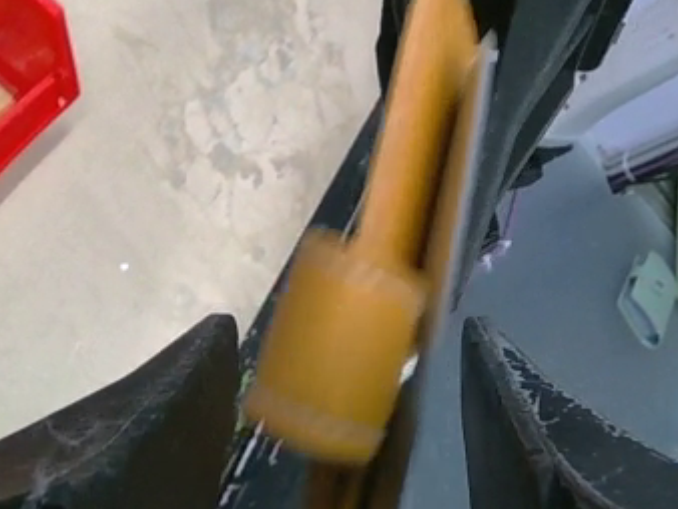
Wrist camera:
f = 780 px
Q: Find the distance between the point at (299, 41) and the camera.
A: 0.691 m
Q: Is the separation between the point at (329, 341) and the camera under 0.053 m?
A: no
